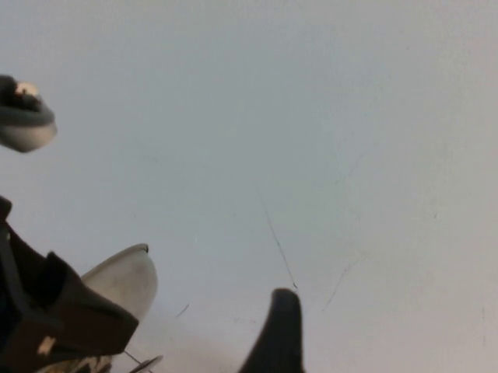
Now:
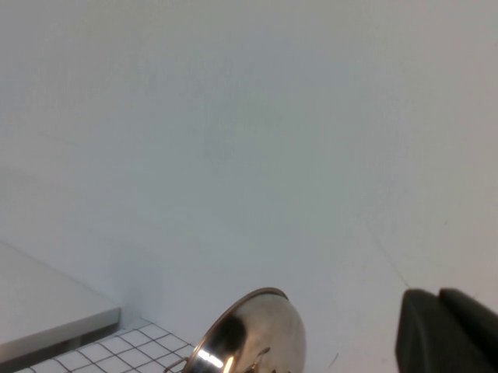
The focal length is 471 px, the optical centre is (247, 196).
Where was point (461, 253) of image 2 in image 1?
[332, 224]
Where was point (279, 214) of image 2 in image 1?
[133, 137]
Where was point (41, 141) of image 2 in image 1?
out of view
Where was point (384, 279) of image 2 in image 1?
[242, 237]
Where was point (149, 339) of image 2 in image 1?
out of view
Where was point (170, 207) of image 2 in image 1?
out of view
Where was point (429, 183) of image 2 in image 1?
[316, 136]
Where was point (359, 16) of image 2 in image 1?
out of view
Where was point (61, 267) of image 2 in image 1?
out of view
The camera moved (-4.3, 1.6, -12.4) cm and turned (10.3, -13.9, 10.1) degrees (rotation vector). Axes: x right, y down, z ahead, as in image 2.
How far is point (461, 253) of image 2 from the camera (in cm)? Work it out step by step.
Same point in image 1: (332, 224)
Lens distortion: small
Corrected for the turn = (332, 224) rotated by (-10.3, 13.9, -10.1) degrees = (474, 289)
Parallax in y = 289 - 253 = 36 px
Pixels from centre = 289 - 196 = 93 px
Depth = (focal length * move down - pixels from centre * move ahead) / parallax = (471 * 1.6 - 93 * (-12.4)) / 36 = (753.6 - (-1153.2)) / 36 = 1906.8 / 36 = 53.0 cm
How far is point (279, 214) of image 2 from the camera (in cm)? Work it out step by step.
Same point in image 1: (133, 137)
Lens distortion: small
Corrected for the turn = (133, 137) rotated by (-10.3, 13.9, -10.1) degrees = (248, 233)
Parallax in x = 248 - 279 = -31 px
Pixels from centre = 248 - 247 = 1 px
Depth = (focal length * move right - pixels from centre * move ahead) / parallax = (471 * (-4.3) - 1 * (-12.4)) / (-31) = (-2025.3 - (-12.4)) / (-31) = -2012.9 / (-31) = 64.9 cm
